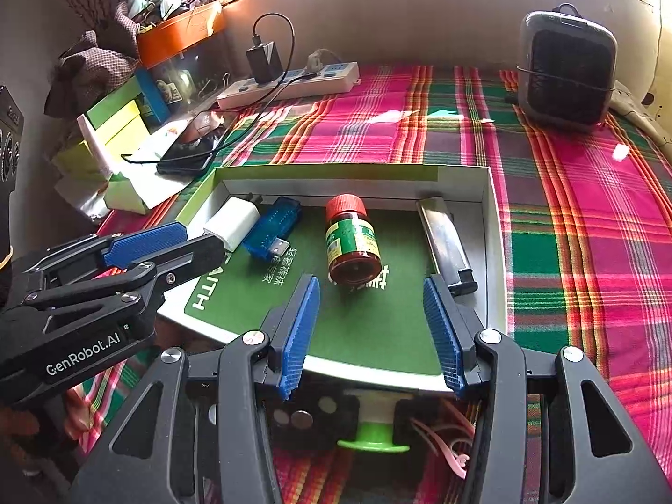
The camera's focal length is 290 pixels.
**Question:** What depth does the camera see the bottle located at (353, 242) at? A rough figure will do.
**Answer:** approximately 7 in

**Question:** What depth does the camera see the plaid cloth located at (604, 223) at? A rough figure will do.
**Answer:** approximately 7 in

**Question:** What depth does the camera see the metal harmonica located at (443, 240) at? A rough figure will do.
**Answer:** approximately 7 in

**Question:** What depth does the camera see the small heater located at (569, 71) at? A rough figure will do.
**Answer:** approximately 9 in

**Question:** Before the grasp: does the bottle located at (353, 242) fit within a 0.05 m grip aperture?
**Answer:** yep

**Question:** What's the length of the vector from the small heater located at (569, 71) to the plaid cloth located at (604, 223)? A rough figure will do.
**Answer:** approximately 7 in

